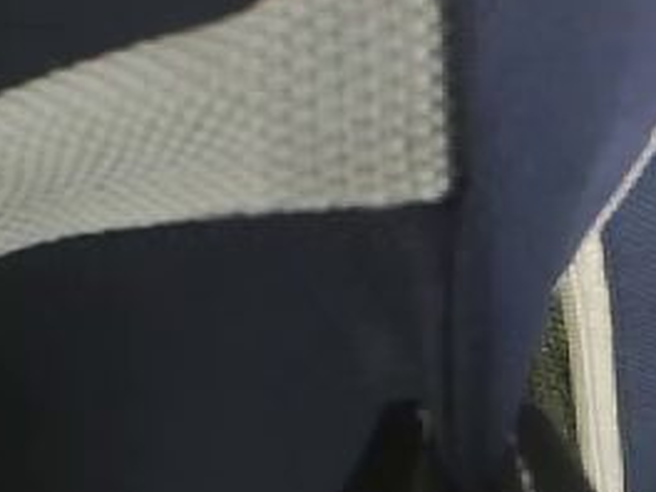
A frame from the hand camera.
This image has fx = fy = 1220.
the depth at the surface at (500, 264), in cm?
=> 9.6 centimetres
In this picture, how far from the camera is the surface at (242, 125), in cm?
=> 9.7 centimetres
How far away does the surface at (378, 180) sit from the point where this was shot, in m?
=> 0.095 metres
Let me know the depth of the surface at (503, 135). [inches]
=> 3.7 inches
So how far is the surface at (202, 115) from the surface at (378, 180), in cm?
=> 1.6 centimetres
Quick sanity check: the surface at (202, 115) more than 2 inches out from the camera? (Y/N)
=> Y
